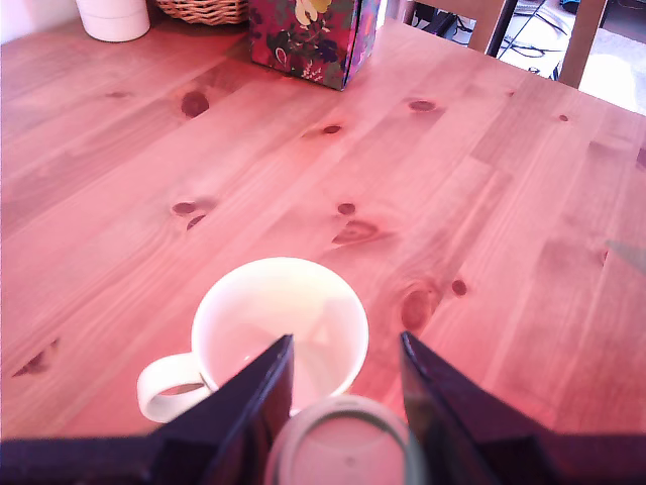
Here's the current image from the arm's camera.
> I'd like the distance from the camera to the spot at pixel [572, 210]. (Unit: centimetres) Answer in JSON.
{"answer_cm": 39.7}
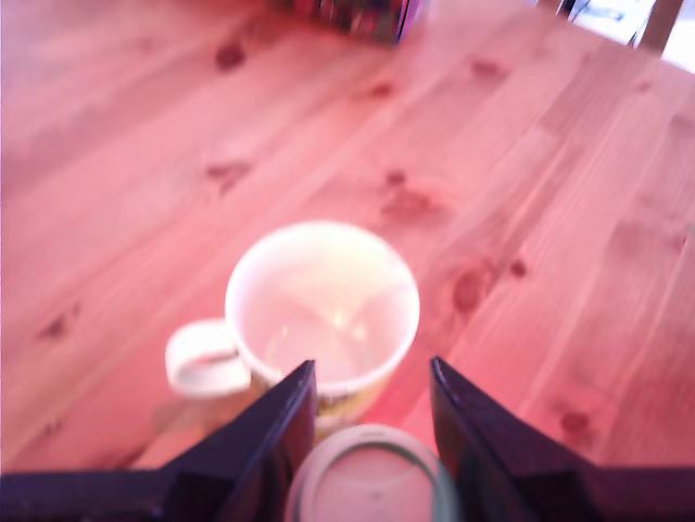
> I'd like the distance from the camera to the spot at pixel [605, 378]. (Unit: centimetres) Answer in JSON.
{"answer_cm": 28.2}
